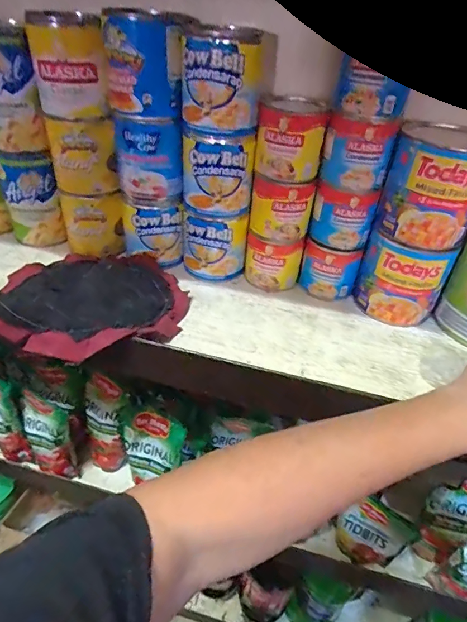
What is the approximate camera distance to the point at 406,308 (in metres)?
0.417

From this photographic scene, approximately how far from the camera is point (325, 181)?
39.9 centimetres

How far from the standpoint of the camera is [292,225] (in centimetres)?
42.3

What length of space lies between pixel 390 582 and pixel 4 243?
2.975 ft

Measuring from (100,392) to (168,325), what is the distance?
0.212 m

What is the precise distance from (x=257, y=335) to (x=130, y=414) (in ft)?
0.681

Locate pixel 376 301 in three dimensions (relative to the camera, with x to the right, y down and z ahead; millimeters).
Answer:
(148, -9, 427)

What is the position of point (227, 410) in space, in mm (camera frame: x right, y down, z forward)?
(-5, 92, 381)

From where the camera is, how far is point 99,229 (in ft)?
1.554

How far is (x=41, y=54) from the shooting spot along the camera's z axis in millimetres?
367

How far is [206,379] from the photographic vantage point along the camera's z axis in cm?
37.2

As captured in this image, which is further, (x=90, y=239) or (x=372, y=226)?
(x=90, y=239)

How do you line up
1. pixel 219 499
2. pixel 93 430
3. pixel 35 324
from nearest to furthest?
pixel 219 499
pixel 35 324
pixel 93 430

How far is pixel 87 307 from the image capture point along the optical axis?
38.2 cm

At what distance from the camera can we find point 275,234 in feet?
1.398

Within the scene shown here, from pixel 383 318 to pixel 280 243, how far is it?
133 millimetres

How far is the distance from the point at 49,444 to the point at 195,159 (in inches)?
16.17

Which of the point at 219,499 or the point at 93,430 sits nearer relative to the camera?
the point at 219,499

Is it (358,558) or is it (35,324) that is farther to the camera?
(358,558)

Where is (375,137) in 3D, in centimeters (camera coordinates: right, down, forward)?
(12.3, -15.0, 35.8)

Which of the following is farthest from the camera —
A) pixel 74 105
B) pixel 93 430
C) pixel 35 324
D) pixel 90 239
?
pixel 93 430

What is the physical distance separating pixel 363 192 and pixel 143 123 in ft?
0.705

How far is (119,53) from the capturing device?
0.354 m
